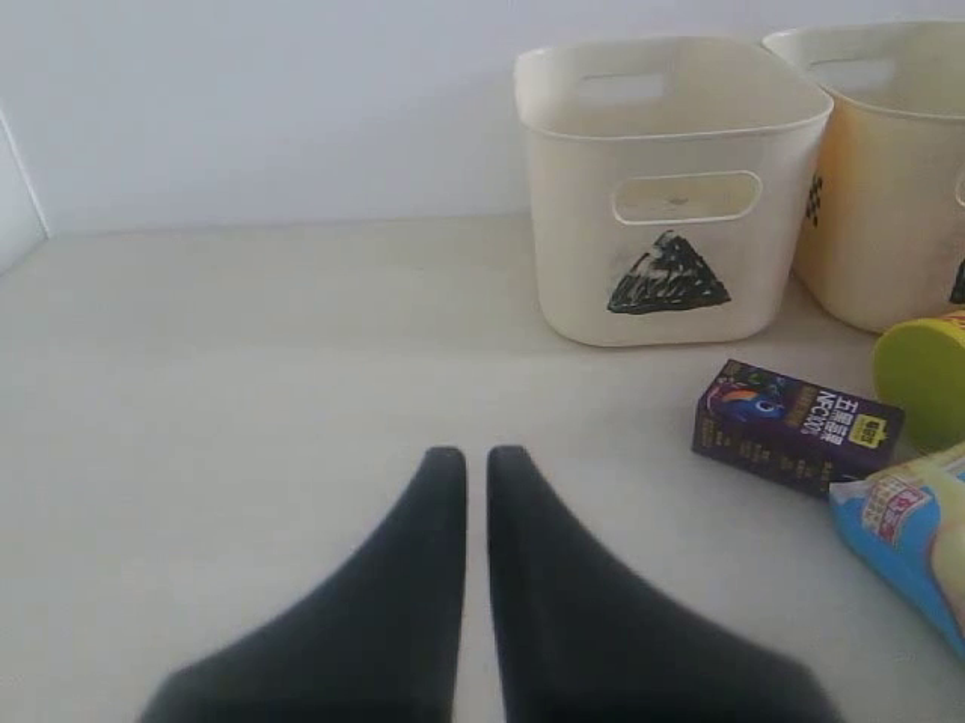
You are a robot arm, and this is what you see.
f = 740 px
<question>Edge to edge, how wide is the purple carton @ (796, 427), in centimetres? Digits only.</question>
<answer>5.5</answer>
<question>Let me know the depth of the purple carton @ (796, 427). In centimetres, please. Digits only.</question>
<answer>36.0</answer>
